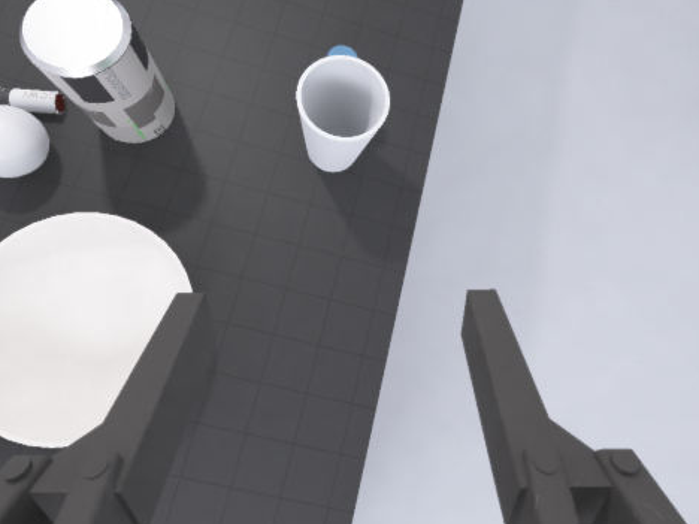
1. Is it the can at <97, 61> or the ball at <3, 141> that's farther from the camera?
the ball
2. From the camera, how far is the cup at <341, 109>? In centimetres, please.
38.7 centimetres
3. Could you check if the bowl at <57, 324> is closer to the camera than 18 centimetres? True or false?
false
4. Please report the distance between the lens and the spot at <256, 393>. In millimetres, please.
388 millimetres
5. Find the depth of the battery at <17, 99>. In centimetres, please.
37.3 centimetres
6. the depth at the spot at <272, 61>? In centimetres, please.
42.0 centimetres
